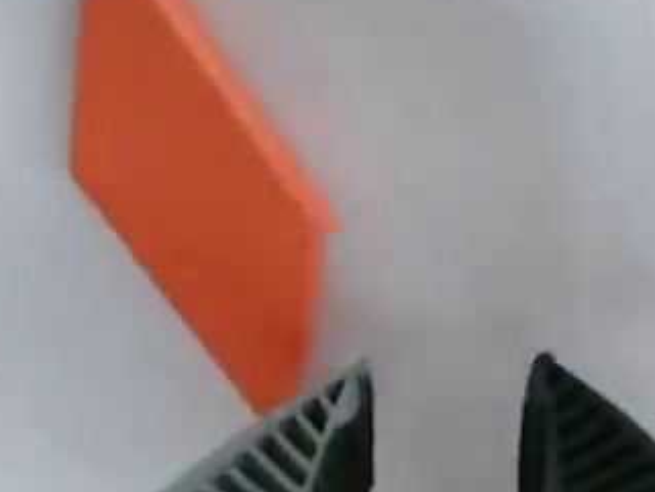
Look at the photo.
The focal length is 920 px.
Prompt: How far apart, point to point, are the orange parallelogram at (190, 160) and the spot at (192, 199) (cm)? Just the number.
Response: 0.6

Prompt: Guess how far the orange parallelogram at (190, 160) is from the lens. I need it in cm. Just the number.
Response: 13.1

Prompt: How far back from the lens is the spot at (329, 317) (cm)? Just the number.
Response: 13.9

Prompt: Say the depth of the spot at (7, 139). I need it in cm. Just the number.
Response: 13.8

Prompt: does the spot at (486, 474) exceed 7 centimeters in distance from the camera
Response: yes

Prompt: how far away is the spot at (360, 121) from the camera in this shot
I need it in cm. Just the number.
Response: 12.9

